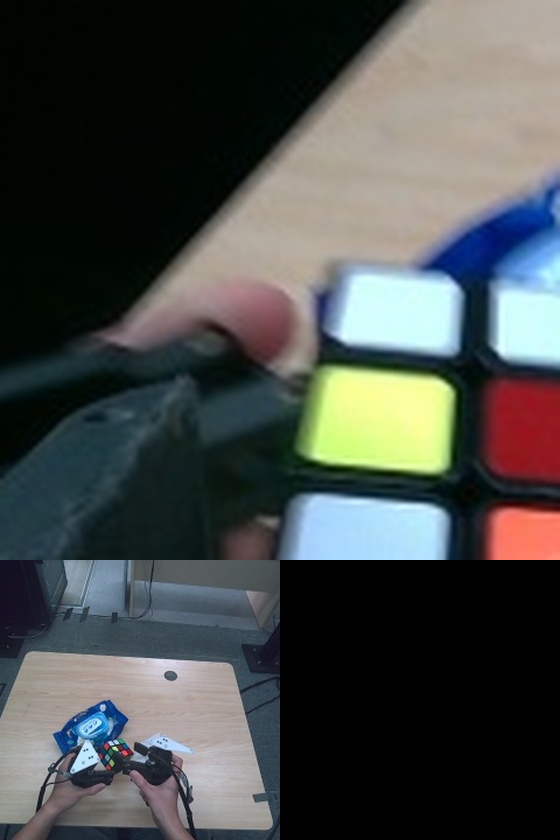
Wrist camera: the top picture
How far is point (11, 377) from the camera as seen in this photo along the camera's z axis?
0.571ft

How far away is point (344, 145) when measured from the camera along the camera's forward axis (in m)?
0.502

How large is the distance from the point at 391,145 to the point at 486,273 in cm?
17.2

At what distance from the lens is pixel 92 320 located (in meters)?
1.073

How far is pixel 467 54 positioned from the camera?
490mm

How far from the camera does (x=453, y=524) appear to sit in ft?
0.329

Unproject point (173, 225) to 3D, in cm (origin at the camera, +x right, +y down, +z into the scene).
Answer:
(-10.4, -5.4, 112.2)

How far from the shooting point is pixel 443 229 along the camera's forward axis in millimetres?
393

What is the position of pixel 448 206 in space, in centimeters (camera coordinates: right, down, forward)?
(6.6, -2.9, 40.2)

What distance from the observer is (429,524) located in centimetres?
10.0

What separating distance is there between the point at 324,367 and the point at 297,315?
0.206ft

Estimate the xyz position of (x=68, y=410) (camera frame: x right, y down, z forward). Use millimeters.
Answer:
(-32, 21, 169)

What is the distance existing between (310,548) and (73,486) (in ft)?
0.104

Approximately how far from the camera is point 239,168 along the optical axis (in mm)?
1164

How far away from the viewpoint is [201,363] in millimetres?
173
